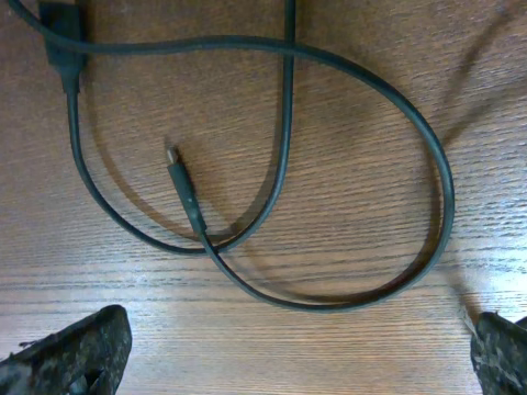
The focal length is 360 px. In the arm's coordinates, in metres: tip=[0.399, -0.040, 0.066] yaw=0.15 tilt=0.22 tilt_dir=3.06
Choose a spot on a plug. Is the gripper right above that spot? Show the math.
Plug: at (64, 21)
Spot straight below the gripper: (340, 215)
Offset right in the picture ~ -0.120 m
Offset up in the picture ~ 0.081 m
Picture right, in the arm's axes = (cos(yaw), sin(yaw)) = (cos(0.15), sin(0.15)) = (0.989, 0.149)
Picture up, in the arm's axes = (-sin(yaw), cos(yaw)) = (-0.149, 0.989)
Move = offset right * picture right + offset up * picture up = -0.120 * (0.989, 0.149) + 0.081 * (-0.149, 0.989) = (-0.131, 0.062) m
New position = tip + move = (0.399, -0.040) + (-0.131, 0.062) = (0.268, 0.022) m
Distance to move = sqrt((-0.131)**2 + 0.062**2) = 0.145 m
Lined up (within 0.02 m)? 0.145 >= 0.02, so no
